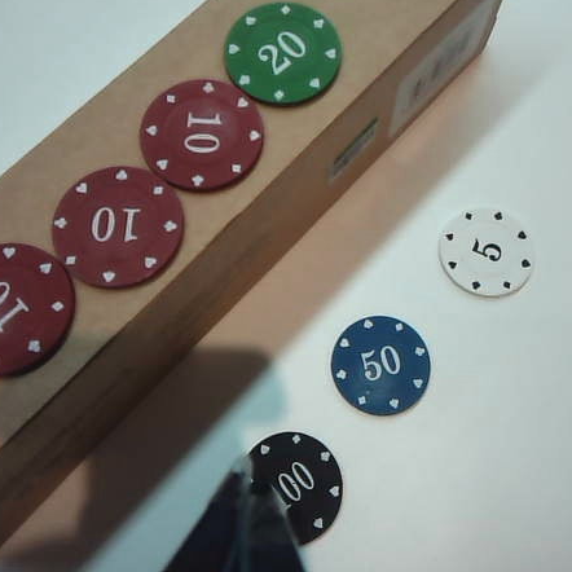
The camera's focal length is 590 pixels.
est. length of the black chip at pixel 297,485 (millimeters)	37
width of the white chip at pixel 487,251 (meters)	0.038
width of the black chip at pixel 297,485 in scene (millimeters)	23
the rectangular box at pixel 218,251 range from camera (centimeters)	18.5
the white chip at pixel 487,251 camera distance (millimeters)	243
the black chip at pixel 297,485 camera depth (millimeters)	216
